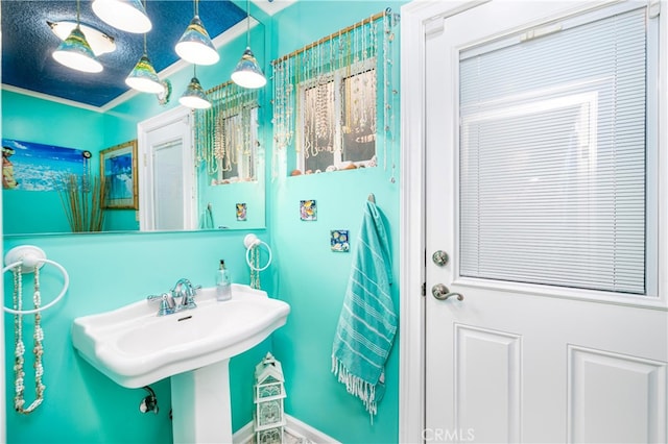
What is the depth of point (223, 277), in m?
1.400
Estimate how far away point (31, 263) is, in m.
0.906
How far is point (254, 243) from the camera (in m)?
1.575
